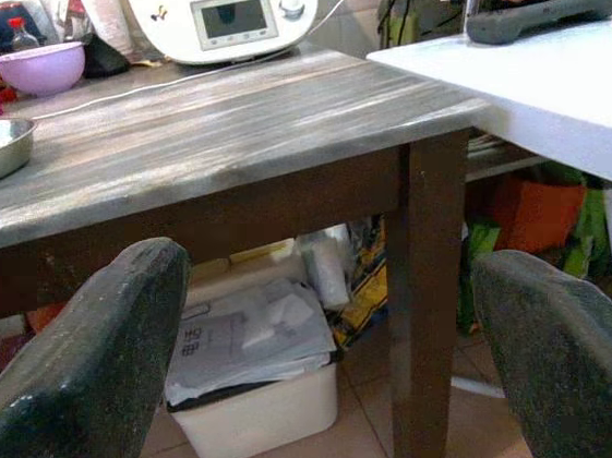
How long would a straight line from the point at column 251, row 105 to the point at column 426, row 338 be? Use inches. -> about 13.5in
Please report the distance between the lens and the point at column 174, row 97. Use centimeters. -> about 57.2cm
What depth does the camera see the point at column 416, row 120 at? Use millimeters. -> about 364mm
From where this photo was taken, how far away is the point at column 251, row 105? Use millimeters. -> about 479mm
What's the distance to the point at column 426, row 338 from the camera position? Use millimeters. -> about 545mm
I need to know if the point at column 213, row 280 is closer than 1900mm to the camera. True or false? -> true
